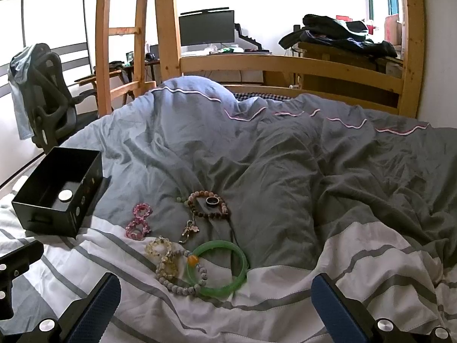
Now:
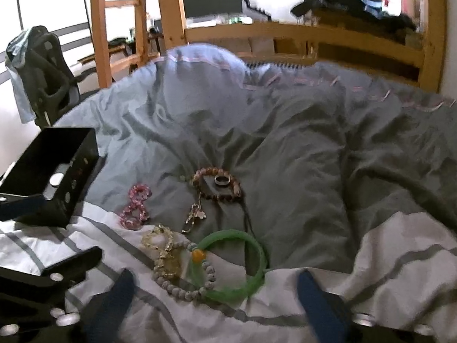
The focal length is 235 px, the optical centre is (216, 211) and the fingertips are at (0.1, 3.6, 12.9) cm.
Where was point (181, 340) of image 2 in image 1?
[181, 323]
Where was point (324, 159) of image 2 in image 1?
[297, 183]
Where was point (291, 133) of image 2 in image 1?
[270, 162]
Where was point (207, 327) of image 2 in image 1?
[201, 314]
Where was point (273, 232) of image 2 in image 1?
[253, 242]
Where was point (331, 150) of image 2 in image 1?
[303, 176]
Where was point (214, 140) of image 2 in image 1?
[206, 168]
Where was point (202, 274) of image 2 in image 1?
[196, 275]
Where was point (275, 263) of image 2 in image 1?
[254, 265]
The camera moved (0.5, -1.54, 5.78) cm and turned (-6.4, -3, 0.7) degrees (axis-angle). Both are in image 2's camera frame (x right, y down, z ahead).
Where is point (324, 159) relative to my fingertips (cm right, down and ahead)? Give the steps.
In image 1: (297, 183)
Lens distortion: too large to triangulate
Depth: about 23.7 cm
Right of the camera: about 12.0 cm
Down from the camera: about -5.8 cm
From the fingertips = (right, down, depth) - fingertips = (12.0, -5.8, 23.7) - (0.1, 3.6, 12.9) = (11.9, -9.4, 10.8) cm
Between the fingers? no
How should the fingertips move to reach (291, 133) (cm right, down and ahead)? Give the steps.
In image 1: (270, 162)
Lens distortion: small
Without the rotation = (270, 162) rotated by (6.4, 3, -0.7) degrees = (284, 132)
Parallax in x = 284 - 291 = -7 px, too small to triangulate
Depth: about 26.8 cm
Right of the camera: about 9.2 cm
Down from the camera: about -9.6 cm
From the fingertips = (right, down, depth) - fingertips = (9.2, -9.6, 26.8) - (0.1, 3.6, 12.9) = (9.1, -13.2, 13.9) cm
Between the fingers? no
